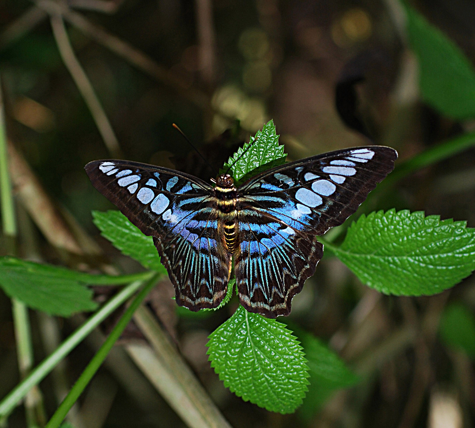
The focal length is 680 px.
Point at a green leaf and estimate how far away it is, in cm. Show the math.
Pixel: (260, 361)
Edge pixels: (222, 324), (300, 402)
Apparent size = √((300 − 222)² + (402 − 324)²) = 110 px
Actual size ≈ 3.2 cm
Depth = focal length × actual size / apparent size = 680 × 3.2 / 110 = 19.8 cm
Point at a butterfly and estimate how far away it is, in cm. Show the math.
Pixel: (244, 222)
Edge pixels: (142, 231), (391, 169)
Apparent size = √((391 − 142)² + (231 − 169)²) = 257 px
Actual size ≈ 8.0 cm
Depth = focal length × actual size / apparent size = 680 × 8.0 / 257 = 21.2 cm
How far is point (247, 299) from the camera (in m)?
0.197
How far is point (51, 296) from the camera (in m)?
0.225
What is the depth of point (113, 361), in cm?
32.2
